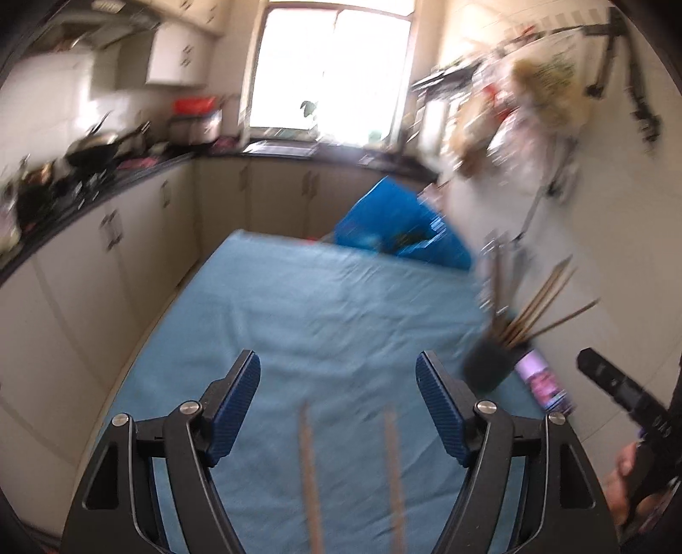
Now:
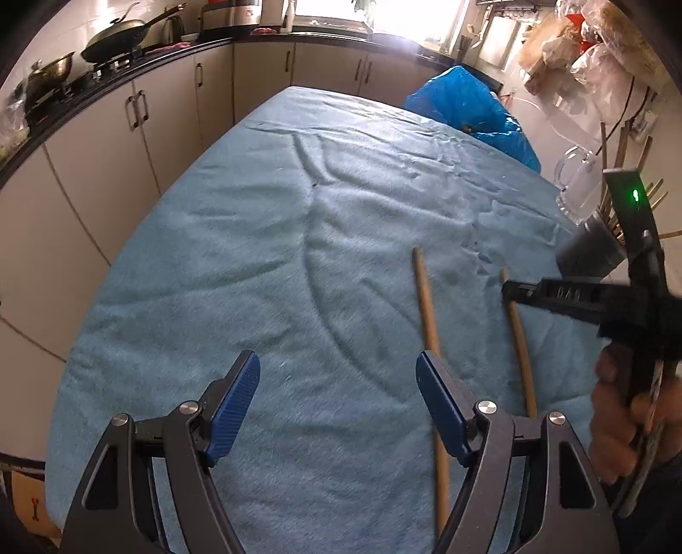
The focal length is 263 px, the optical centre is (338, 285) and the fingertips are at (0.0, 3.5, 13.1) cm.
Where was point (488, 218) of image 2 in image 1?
[378, 359]
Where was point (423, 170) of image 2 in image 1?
[325, 323]
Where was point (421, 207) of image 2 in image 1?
[319, 360]
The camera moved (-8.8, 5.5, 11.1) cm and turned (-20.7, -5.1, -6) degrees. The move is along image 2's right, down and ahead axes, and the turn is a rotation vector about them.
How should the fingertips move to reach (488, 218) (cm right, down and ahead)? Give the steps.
Match in image 1: (378, 359)
Lens distortion: too large to triangulate
Estimated depth ≈ 27.2 cm
Right of the camera ≈ 18.0 cm
Down from the camera ≈ -8.0 cm
From the fingertips = (right, down, depth) - fingertips = (18.0, -8.0, 27.2) - (0.0, 3.5, 13.1) = (18.0, -11.5, 14.1) cm
If I closed now, would that point be between the fingertips? no
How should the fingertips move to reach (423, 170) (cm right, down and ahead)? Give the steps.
Match in image 1: (325, 323)
Lens distortion: too large to triangulate
Estimated depth ≈ 29.7 cm
Right of the camera ≈ 10.6 cm
Down from the camera ≈ -14.5 cm
From the fingertips = (right, down, depth) - fingertips = (10.6, -14.5, 29.7) - (0.0, 3.5, 13.1) = (10.6, -18.0, 16.6) cm
If I closed now, would that point be between the fingertips? no
